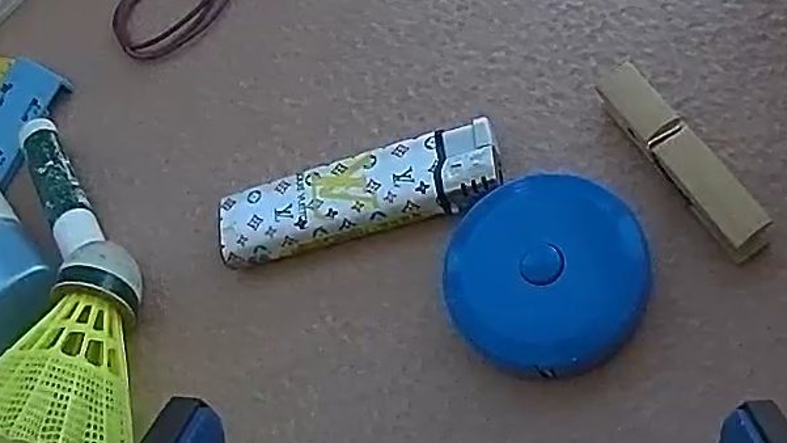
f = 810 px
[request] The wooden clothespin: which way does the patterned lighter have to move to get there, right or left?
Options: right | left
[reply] right
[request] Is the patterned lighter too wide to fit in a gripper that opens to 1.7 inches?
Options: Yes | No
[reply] No
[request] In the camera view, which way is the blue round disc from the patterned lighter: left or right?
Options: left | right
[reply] right
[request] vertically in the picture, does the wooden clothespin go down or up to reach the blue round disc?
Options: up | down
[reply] down
